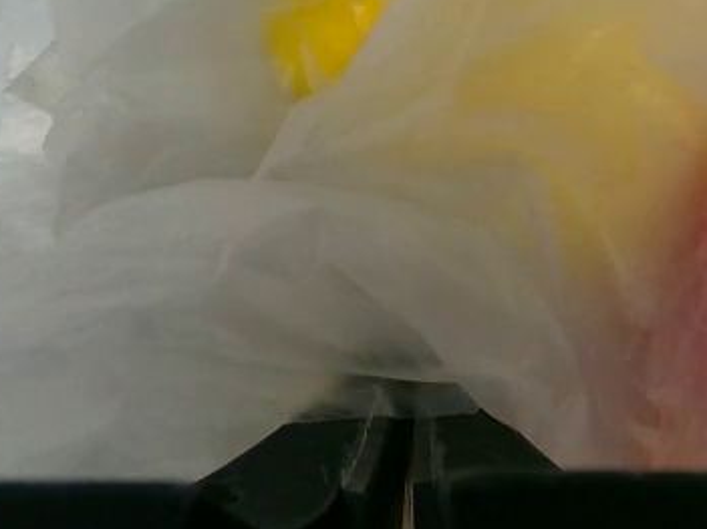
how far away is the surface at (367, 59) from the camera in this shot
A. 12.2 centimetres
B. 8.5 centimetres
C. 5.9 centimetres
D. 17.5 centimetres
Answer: D
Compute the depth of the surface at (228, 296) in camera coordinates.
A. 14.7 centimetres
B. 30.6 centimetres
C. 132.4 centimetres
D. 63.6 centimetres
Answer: A
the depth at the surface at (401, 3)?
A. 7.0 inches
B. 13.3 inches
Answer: A
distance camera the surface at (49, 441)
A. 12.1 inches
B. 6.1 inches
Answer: B
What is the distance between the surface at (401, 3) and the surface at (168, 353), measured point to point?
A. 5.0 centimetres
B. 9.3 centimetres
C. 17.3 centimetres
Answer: B
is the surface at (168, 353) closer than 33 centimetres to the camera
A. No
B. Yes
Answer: B
